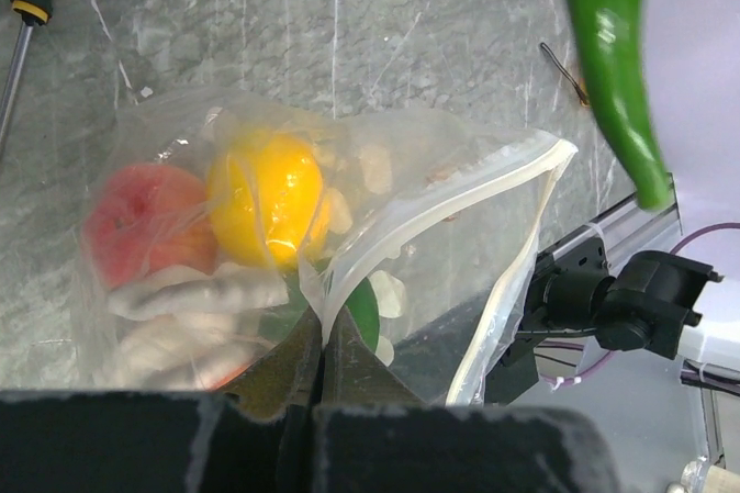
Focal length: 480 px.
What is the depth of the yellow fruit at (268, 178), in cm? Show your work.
Real size: about 7.2 cm
Opposite edges: (268, 132), (268, 264)
Size in pixels = 264 - 132 = 132 px
Distance = focal length * real size / size in pixels = 480 * 7.2 / 132 = 26.2 cm
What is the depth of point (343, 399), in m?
0.076
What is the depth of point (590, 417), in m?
0.585
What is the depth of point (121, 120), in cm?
30.1
